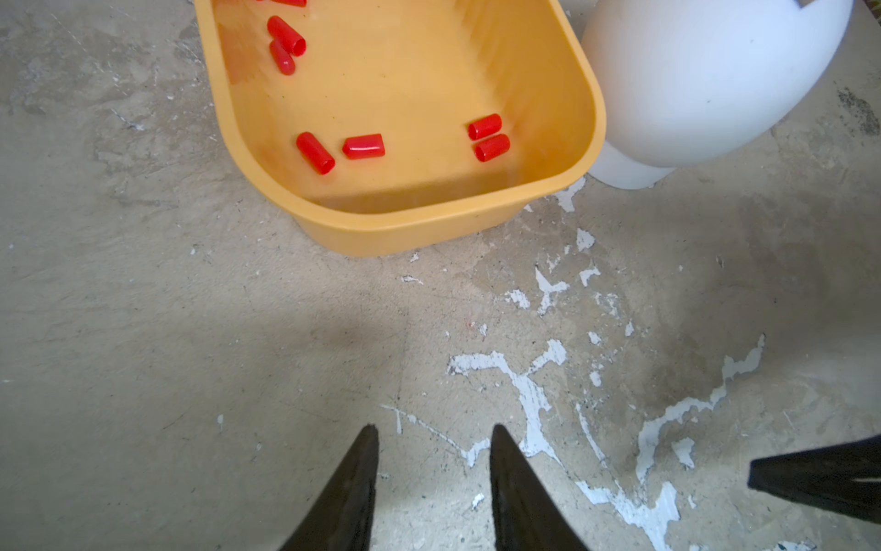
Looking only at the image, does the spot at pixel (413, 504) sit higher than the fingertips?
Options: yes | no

no

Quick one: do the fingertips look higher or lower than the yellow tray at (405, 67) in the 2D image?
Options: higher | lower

lower

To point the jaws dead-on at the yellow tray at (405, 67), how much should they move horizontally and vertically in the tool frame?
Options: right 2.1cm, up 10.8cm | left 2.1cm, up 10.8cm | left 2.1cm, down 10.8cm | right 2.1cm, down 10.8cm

left 2.1cm, up 10.8cm

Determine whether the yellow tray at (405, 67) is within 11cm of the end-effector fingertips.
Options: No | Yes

No

